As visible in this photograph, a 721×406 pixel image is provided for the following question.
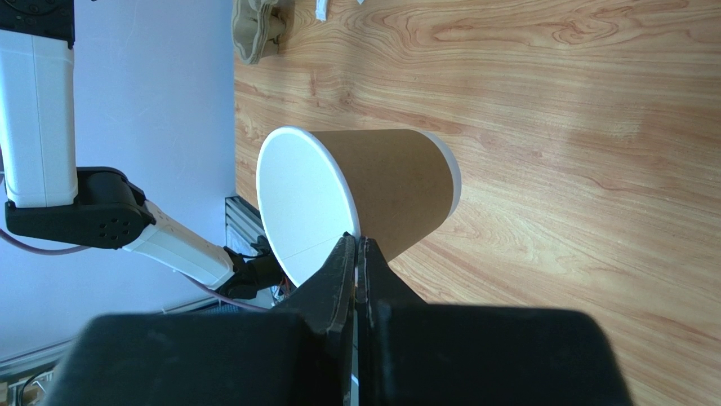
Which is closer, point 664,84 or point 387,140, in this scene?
point 387,140

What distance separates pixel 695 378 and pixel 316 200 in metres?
0.30

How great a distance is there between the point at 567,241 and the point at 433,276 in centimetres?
16.5

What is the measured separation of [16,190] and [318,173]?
1.179 feet

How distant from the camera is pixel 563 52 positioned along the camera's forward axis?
0.961 ft

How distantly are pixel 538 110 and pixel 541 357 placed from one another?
0.33m

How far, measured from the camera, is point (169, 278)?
0.93 m

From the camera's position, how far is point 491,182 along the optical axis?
361 mm

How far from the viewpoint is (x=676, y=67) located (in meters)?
0.24

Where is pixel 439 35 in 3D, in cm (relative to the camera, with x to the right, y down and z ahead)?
(8.8, -17.5, 38.2)

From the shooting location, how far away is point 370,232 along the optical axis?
15.1 cm

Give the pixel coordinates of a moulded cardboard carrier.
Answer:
(258, 30)

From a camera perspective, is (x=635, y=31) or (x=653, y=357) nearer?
(x=635, y=31)

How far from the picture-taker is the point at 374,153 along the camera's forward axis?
0.17 metres

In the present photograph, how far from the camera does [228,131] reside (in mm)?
883

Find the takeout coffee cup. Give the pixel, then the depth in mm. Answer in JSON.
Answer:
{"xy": [389, 186], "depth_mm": 162}

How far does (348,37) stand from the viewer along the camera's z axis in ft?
1.61

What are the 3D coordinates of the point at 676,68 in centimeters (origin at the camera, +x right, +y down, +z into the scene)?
(21.6, -9.0, 24.2)

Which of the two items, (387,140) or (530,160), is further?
(530,160)
